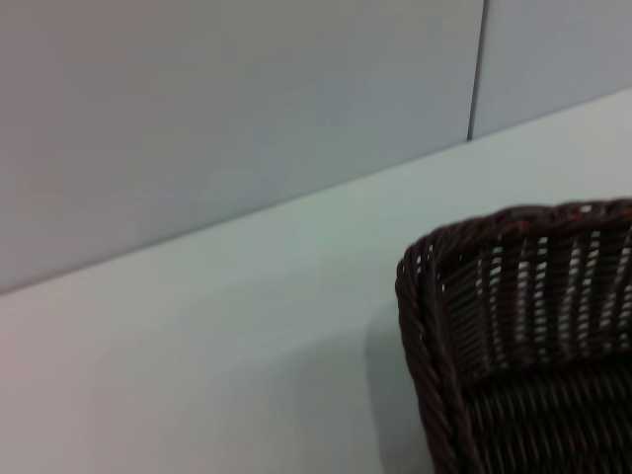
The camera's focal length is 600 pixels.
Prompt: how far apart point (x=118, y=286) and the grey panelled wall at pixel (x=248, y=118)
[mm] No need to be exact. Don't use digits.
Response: One hundred eighty-six millimetres.

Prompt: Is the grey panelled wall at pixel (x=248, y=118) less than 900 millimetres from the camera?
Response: Yes.

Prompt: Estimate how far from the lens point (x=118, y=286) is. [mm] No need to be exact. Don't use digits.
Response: Five hundred twenty-six millimetres.

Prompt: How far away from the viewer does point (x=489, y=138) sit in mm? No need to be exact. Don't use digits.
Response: Six hundred eleven millimetres.

